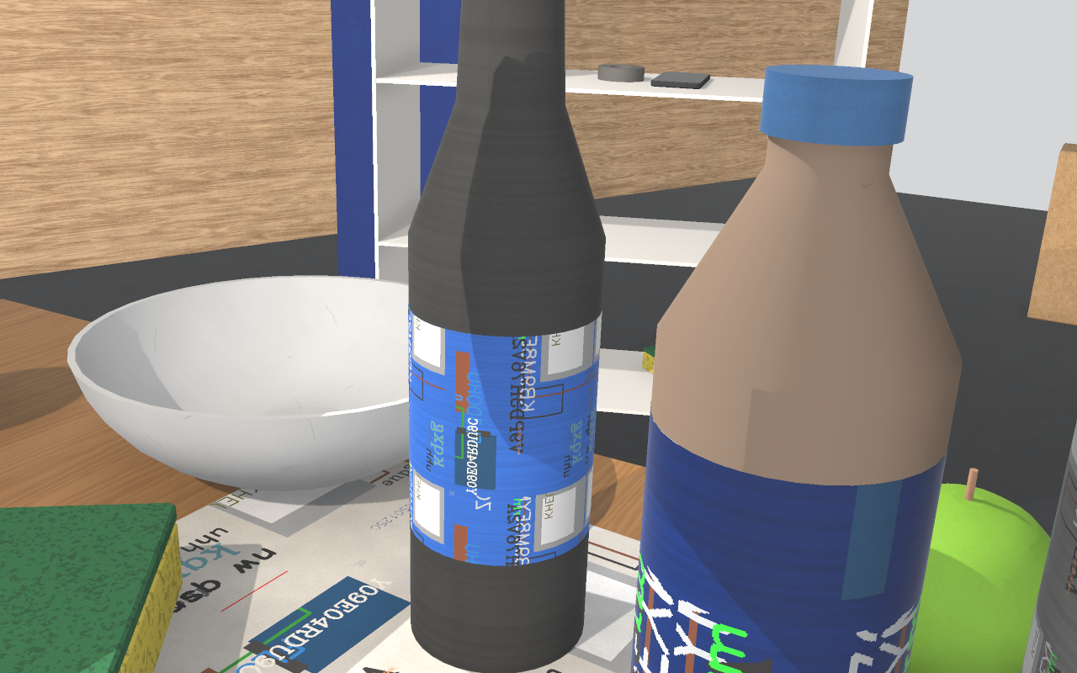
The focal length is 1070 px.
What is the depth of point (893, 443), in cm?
21.8
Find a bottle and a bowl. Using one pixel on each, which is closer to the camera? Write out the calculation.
Bottle: at (799, 407), depth ≈ 21.4 cm
Bowl: at (257, 373), depth ≈ 53.9 cm
Compare the depths: 21.4 < 53.9
Closer to the camera: bottle
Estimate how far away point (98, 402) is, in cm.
41.3
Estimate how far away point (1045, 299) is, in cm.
286.2
